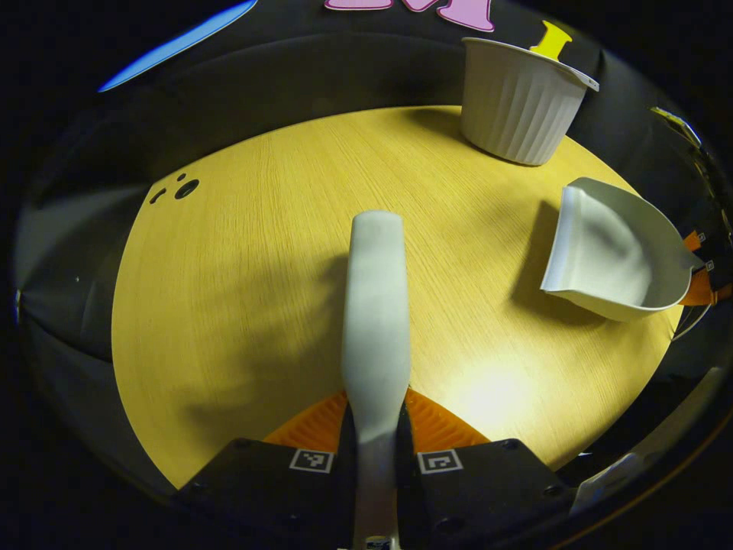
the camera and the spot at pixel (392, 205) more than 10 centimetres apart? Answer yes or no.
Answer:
Yes
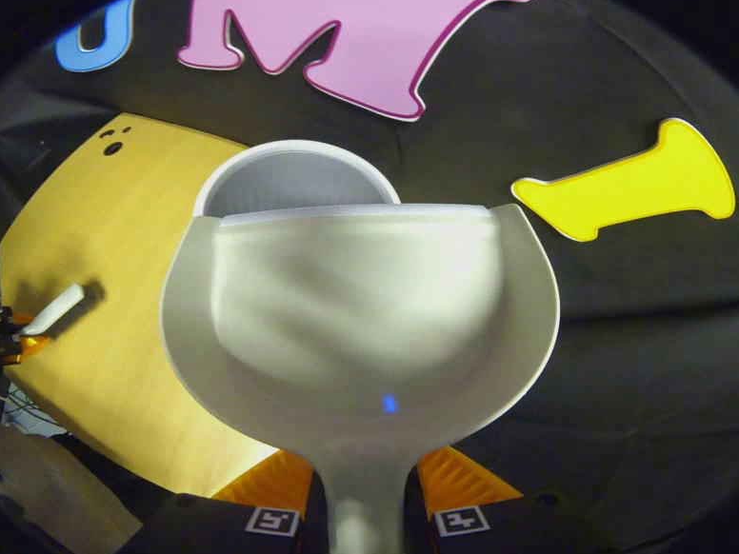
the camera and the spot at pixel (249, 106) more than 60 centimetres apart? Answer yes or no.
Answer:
No
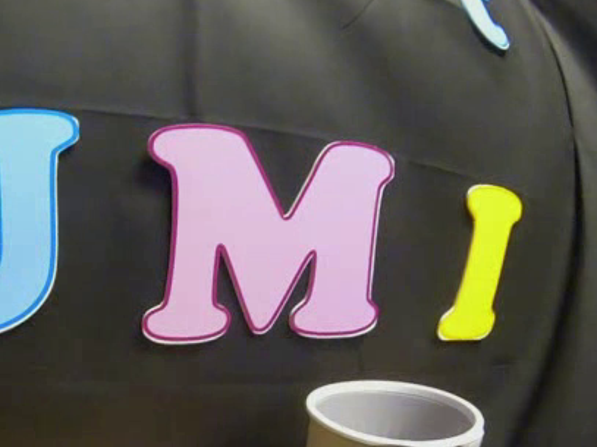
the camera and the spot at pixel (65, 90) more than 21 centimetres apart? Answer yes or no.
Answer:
Yes
